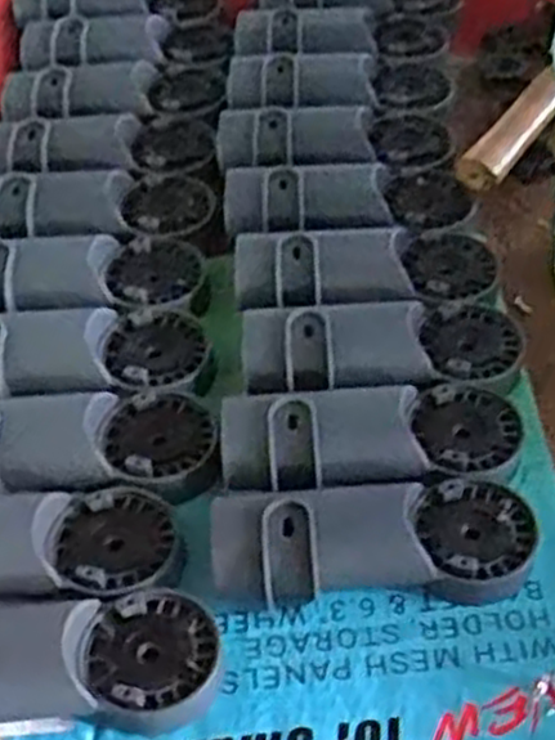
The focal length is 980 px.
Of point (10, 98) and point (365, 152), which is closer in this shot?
point (365, 152)

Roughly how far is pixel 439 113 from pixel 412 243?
156 millimetres

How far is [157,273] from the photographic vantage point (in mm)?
645

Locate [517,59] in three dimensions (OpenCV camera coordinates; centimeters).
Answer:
(19.7, -24.9, 83.5)

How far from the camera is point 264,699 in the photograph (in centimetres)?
45.0

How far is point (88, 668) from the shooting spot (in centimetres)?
44.5

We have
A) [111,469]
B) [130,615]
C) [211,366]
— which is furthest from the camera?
[211,366]

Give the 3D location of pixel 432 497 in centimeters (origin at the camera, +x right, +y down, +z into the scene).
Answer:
(8.1, 6.6, 50.2)

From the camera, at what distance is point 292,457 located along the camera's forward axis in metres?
0.514

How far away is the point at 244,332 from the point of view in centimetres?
59.0

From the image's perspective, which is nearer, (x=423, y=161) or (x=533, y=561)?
(x=533, y=561)

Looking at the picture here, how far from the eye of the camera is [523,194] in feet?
2.345

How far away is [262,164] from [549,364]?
0.239 metres

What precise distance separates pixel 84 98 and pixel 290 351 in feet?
1.031

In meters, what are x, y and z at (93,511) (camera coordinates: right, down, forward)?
(-0.096, 0.075, 0.517)

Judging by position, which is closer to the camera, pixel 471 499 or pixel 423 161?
pixel 471 499

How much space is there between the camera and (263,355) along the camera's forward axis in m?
0.572

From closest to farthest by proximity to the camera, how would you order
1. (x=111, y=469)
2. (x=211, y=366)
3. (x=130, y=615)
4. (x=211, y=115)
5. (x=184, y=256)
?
(x=130, y=615)
(x=111, y=469)
(x=211, y=366)
(x=184, y=256)
(x=211, y=115)

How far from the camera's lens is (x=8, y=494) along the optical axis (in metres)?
0.515

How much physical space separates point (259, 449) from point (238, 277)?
5.78 inches

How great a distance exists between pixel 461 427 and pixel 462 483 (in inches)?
1.60

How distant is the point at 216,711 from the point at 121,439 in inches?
6.60

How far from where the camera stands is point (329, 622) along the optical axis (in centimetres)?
47.7
